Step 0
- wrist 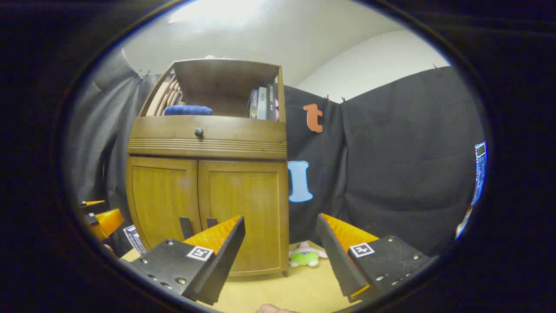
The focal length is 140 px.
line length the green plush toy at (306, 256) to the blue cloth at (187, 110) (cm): 85.2
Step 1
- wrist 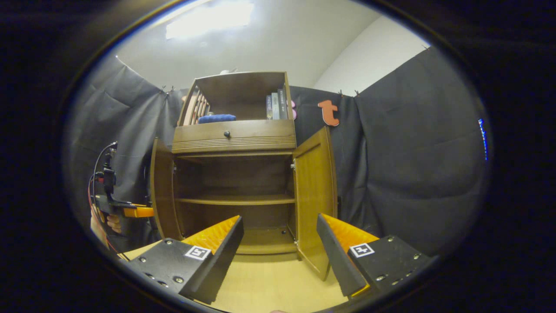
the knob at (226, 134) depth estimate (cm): 51.3
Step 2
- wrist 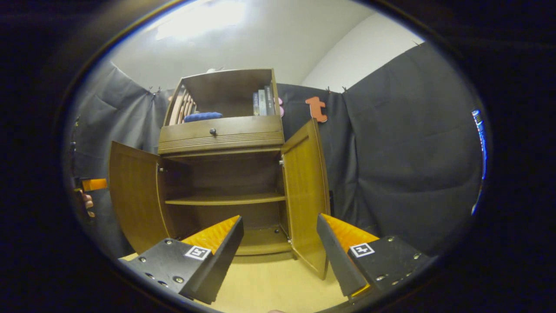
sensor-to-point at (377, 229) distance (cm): 78.6
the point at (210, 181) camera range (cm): 82.3
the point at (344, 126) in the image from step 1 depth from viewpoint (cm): 108.6
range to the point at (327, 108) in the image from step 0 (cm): 114.6
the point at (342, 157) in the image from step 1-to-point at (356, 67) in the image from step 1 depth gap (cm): 20.2
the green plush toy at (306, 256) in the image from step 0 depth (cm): 50.6
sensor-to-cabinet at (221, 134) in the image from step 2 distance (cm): 50.2
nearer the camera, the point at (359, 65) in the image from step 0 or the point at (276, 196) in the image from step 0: point at (276, 196) in the image from step 0
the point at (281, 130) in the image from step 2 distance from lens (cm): 56.1
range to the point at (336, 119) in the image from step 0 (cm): 116.4
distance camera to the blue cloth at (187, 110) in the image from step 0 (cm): 37.2
